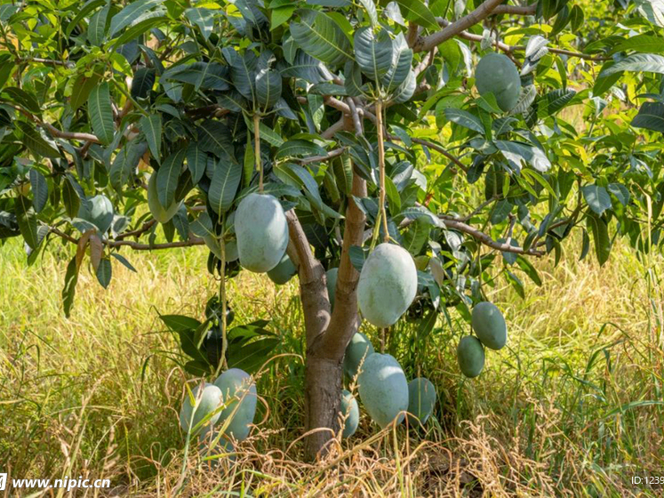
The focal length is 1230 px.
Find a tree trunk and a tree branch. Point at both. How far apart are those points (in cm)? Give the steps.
Tree trunk: at (322, 402), depth ≈ 239.4 cm
Tree branch: at (347, 271), depth ≈ 228.8 cm
Difference across the image ≈ 26.7 cm
Depth difference = 239.4 - 228.8 = 10.6 cm
Total distance = sqrt(difference across the image^2 + depth difference^2) = sqrt(26.7^2 + 10.6^2) = 28.7 cm
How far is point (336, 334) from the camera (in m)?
2.360
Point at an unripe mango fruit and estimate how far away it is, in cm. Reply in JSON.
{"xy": [387, 285], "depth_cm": 170.2}
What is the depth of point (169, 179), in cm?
194.8
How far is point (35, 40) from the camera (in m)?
2.253
